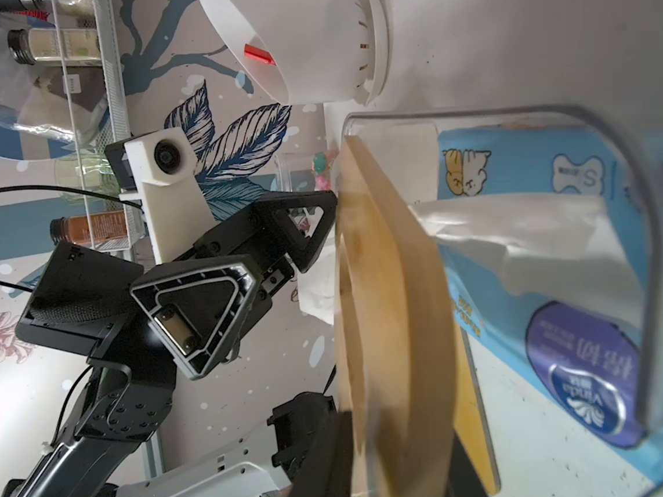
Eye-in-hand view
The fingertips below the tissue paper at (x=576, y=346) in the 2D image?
Yes
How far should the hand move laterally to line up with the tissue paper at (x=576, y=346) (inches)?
2.6 in right
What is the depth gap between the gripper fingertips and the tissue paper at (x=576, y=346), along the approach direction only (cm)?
About 3.7 cm
